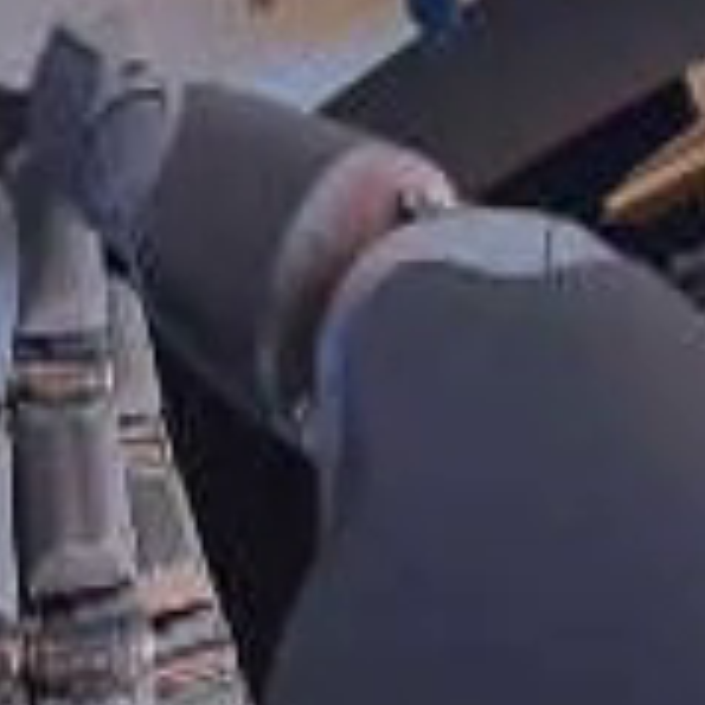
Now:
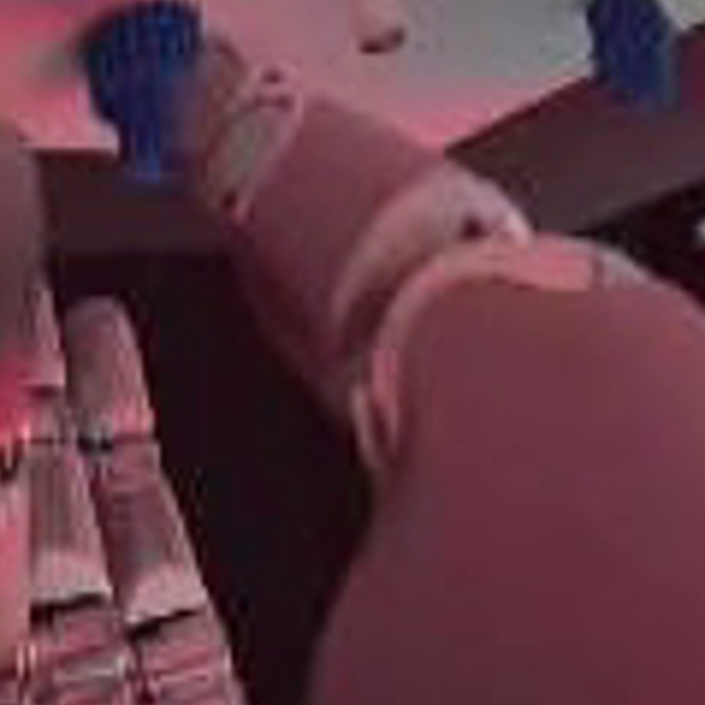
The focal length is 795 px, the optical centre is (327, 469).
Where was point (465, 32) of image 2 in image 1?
[321, 5]
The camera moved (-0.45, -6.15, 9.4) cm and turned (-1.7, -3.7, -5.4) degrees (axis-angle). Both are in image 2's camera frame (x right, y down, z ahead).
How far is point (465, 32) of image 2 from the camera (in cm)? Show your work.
Match in image 1: (321, 5)
Lens distortion: too large to triangulate
Depth by eye: about 17.9 cm
